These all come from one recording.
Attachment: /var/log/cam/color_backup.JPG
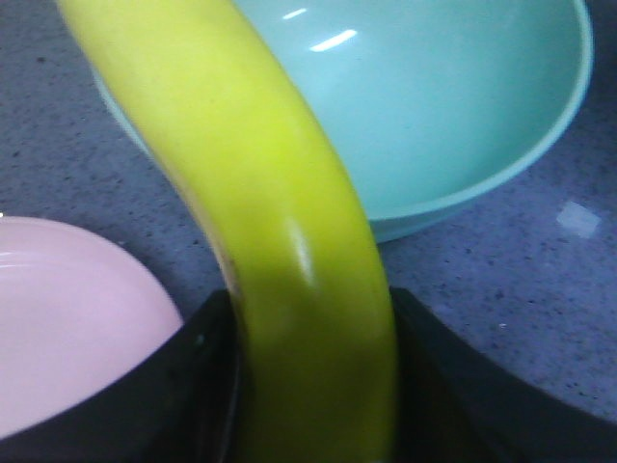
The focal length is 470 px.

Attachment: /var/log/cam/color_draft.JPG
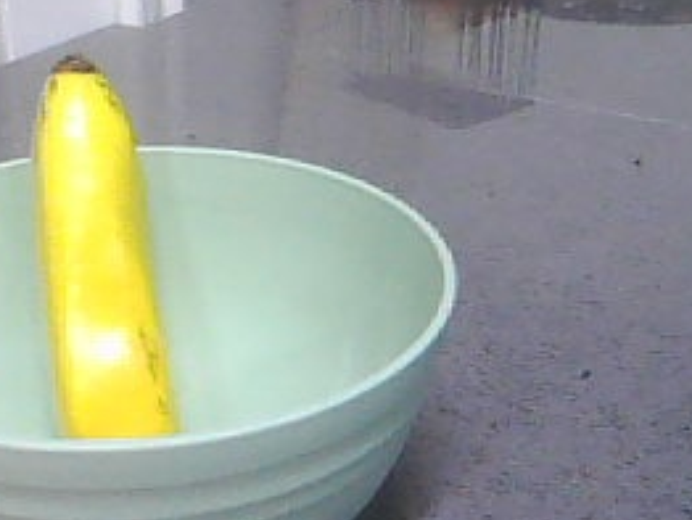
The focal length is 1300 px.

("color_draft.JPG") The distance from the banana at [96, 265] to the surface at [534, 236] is 270 mm.
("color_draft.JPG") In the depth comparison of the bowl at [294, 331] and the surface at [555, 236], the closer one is the bowl at [294, 331].
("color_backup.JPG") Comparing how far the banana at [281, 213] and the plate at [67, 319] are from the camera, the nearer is the banana.
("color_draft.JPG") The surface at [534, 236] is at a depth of 634 mm.
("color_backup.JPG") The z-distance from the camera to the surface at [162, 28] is 91 mm.
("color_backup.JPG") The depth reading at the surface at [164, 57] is 90 mm.
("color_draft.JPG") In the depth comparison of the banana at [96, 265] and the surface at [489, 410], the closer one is the banana at [96, 265].
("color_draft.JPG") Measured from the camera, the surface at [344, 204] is 446 mm away.
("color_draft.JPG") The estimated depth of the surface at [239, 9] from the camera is 955 mm.
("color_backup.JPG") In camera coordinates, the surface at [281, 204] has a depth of 86 mm.
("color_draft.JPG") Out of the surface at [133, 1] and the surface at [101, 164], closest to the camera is the surface at [101, 164].
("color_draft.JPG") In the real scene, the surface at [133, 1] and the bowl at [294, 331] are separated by 535 mm, point to point.
